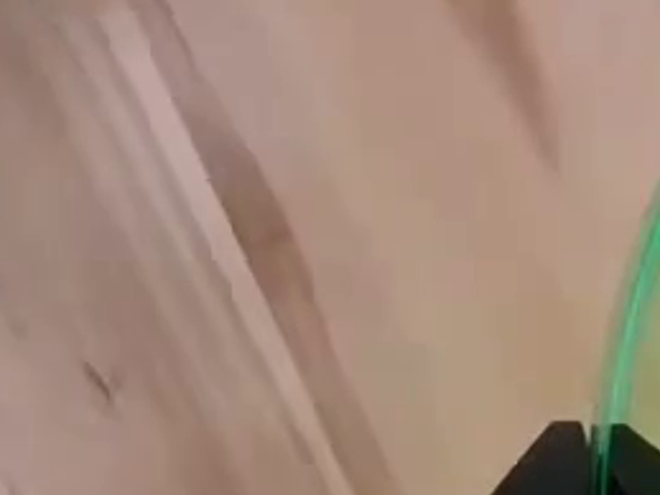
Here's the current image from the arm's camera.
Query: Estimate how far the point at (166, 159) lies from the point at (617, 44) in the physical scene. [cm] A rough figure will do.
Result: 16
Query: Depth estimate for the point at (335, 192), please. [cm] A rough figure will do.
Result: 27
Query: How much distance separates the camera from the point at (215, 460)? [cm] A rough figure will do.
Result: 25
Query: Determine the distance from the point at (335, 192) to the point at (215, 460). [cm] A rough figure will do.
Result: 9
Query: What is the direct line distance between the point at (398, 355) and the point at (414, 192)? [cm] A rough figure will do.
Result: 5
